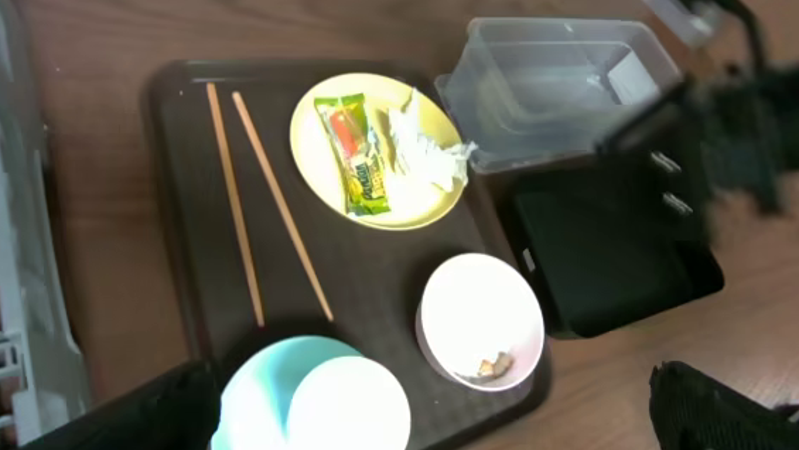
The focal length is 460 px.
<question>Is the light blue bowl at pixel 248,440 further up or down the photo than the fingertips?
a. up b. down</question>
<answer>b</answer>
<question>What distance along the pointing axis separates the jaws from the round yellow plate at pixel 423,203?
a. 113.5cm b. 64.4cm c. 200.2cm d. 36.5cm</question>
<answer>d</answer>
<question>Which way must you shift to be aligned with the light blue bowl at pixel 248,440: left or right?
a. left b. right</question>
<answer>a</answer>
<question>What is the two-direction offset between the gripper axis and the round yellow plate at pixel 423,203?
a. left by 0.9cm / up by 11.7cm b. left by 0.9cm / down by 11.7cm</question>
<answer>b</answer>
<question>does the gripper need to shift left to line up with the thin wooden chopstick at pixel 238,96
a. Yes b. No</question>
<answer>a</answer>
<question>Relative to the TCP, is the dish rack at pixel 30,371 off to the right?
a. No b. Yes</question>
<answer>a</answer>
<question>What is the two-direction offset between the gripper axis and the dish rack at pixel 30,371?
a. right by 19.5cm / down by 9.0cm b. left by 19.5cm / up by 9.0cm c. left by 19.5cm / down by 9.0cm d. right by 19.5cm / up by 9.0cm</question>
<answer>c</answer>
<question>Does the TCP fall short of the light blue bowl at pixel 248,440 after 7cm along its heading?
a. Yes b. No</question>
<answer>a</answer>
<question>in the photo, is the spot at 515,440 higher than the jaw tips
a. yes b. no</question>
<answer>b</answer>
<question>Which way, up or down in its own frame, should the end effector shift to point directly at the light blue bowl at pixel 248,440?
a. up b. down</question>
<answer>b</answer>
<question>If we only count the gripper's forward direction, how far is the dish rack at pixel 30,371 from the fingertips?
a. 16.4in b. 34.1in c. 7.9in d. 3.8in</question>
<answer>d</answer>
